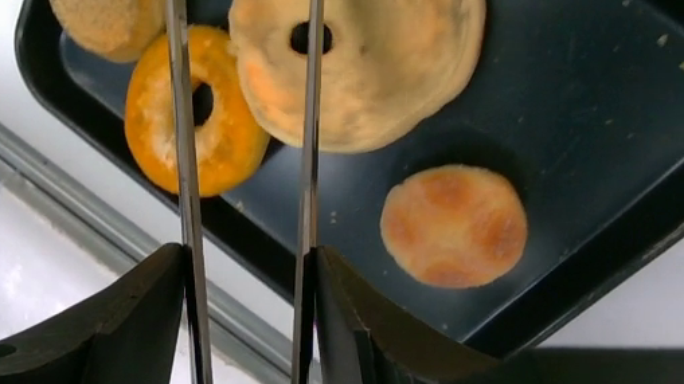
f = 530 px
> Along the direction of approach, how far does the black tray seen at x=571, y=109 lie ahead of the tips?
10.3 cm
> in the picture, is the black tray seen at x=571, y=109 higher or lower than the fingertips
higher
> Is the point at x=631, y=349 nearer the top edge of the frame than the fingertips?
no
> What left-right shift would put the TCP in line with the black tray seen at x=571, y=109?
14.5 cm right
